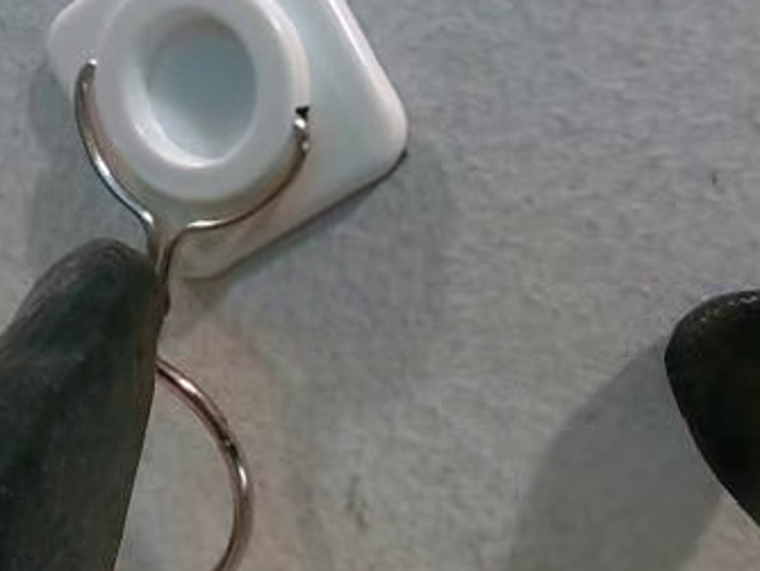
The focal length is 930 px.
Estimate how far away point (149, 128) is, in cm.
11.9
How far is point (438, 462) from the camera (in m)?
0.124
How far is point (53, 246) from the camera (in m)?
0.138
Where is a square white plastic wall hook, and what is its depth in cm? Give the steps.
Position in the image: (224, 30)
Edges: (110, 140), (348, 2)
Span in pixels = √((348 − 110)² + (140 − 2)²) = 275 px
True span ≈ 3.5 cm
Distance from the camera = focal length × true span / span in pixels = 930 × 3.5 / 275 = 11.8 cm
